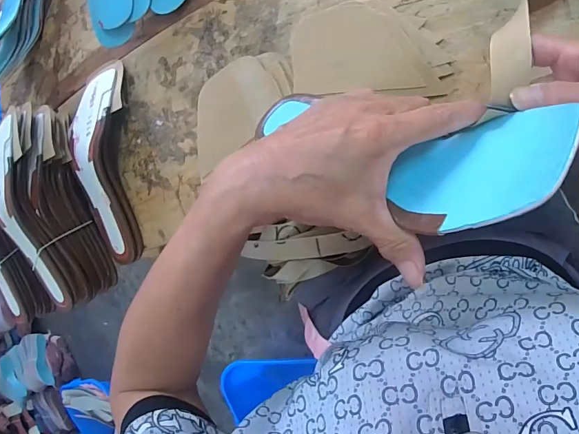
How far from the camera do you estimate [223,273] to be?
26.4cm

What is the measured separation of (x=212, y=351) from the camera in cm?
152.2

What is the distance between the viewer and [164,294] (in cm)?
26.5

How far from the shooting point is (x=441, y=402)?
201mm

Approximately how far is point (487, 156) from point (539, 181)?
0.050m

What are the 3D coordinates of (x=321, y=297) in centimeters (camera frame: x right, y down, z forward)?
(3.7, 10.0, 52.5)

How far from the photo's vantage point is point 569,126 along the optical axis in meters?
0.163

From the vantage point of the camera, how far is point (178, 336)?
276mm

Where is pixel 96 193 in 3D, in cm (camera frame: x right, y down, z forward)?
(-24.7, -2.2, 49.5)

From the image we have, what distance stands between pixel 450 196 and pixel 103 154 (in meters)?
0.414

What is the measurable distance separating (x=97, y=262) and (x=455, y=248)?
0.452 metres

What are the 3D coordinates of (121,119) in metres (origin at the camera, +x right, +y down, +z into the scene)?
(-0.221, -0.112, 0.500)

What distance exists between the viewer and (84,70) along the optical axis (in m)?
0.518

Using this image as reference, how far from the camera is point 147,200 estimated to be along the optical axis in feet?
1.649

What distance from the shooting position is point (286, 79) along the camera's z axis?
0.390 metres
